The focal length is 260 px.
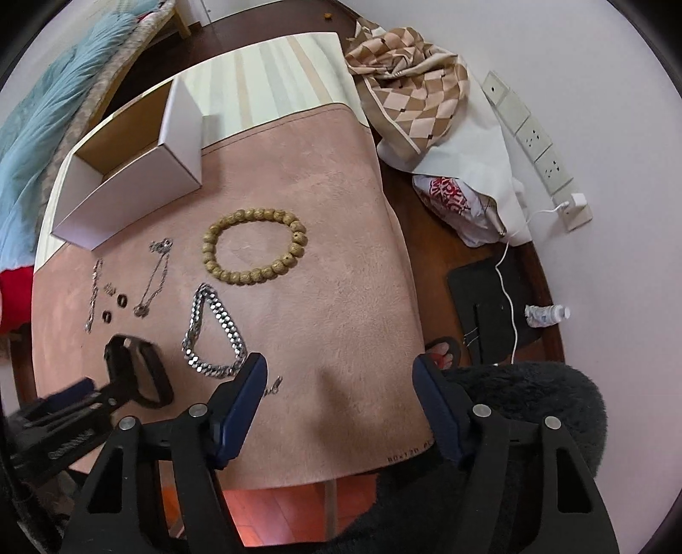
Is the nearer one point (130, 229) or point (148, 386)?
point (148, 386)

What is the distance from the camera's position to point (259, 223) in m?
0.200

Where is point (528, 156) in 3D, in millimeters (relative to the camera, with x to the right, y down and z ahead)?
(453, -319, 444)

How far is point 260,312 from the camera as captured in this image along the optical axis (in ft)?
0.616

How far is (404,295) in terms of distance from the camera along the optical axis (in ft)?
0.614

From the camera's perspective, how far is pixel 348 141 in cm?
21.2

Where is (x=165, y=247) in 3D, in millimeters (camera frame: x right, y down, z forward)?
(-159, -38, 201)

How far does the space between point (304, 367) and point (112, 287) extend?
0.718 ft

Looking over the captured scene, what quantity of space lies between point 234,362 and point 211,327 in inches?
1.31

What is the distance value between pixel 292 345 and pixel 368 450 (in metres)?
0.097

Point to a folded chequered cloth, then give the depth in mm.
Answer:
(408,89), 518 mm

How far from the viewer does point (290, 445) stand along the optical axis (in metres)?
0.169

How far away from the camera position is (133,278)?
0.198 m

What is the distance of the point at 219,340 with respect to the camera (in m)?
0.185

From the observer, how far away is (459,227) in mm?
578

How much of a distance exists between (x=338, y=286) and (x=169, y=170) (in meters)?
0.174

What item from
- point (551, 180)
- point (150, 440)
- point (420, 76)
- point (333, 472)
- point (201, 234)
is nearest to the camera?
point (150, 440)

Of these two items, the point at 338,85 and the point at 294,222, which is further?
the point at 338,85
